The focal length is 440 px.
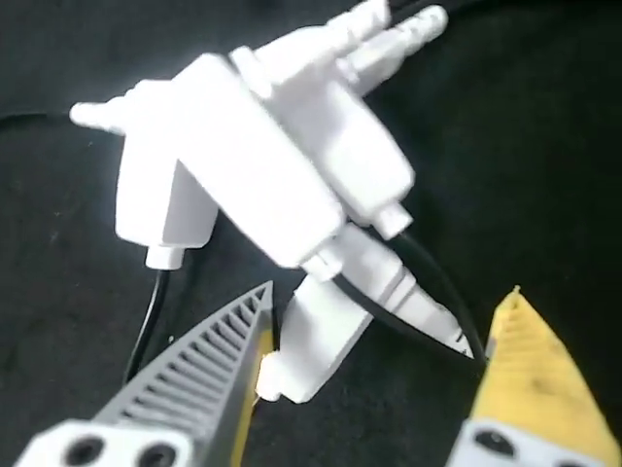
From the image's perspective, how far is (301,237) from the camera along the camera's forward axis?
0.100 m

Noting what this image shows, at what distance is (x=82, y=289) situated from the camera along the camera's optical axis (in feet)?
0.538

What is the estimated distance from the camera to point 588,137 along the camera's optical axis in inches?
5.02

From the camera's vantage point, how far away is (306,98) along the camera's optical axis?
0.118 metres

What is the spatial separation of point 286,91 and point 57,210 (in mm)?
104

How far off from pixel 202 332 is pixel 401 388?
0.231ft

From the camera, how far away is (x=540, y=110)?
0.427ft

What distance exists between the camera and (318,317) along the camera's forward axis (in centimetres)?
12.5

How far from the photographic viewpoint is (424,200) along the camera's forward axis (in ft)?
0.449

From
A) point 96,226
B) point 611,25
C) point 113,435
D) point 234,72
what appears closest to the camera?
point 113,435

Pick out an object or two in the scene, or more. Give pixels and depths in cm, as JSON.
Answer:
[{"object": "lowest white plug", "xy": [326, 336], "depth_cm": 12.5}]

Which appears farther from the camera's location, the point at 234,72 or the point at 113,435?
the point at 234,72

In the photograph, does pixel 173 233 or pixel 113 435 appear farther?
pixel 173 233

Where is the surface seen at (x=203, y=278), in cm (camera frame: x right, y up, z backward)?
(-3.3, -1.8, -15.3)

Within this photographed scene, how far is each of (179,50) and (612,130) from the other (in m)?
0.138

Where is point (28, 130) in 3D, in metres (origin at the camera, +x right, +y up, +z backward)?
(-0.102, 0.037, -0.168)

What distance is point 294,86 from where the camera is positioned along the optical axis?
0.116 m

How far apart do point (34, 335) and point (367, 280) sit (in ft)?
0.430
